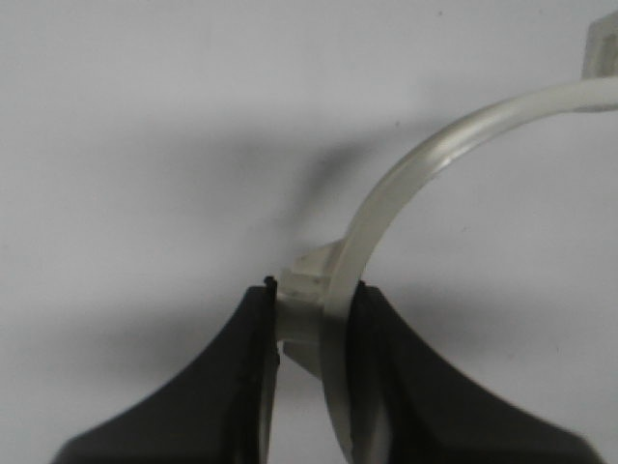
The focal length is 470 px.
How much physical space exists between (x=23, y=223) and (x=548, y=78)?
210 mm

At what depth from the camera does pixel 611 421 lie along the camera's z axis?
20.9 cm

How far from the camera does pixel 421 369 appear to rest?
0.080m

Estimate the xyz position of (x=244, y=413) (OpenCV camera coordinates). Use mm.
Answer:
(-10, 31, 72)

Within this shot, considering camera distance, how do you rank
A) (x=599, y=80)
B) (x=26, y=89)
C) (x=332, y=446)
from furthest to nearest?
1. (x=332, y=446)
2. (x=26, y=89)
3. (x=599, y=80)

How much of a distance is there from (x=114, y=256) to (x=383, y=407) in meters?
0.126

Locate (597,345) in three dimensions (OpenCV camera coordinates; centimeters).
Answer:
(12.4, 5.8, 20.6)

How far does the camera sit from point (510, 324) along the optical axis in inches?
7.80

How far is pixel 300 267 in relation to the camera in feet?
0.407

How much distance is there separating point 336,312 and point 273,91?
9.7 centimetres

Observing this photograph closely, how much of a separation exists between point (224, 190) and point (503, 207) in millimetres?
113

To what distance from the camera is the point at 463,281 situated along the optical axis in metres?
0.194

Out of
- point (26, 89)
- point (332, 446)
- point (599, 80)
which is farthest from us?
point (332, 446)

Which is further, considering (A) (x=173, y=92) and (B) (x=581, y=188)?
(B) (x=581, y=188)

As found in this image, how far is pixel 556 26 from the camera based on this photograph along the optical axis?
0.198 meters

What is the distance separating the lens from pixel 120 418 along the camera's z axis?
66 mm

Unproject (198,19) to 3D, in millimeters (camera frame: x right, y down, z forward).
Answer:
(-41, -69, 174)

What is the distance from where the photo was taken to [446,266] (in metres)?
0.193

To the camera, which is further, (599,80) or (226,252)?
(226,252)

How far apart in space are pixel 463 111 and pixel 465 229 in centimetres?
4.8

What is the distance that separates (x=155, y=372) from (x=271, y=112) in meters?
0.106

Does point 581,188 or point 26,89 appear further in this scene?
point 581,188

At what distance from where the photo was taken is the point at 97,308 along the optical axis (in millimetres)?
172
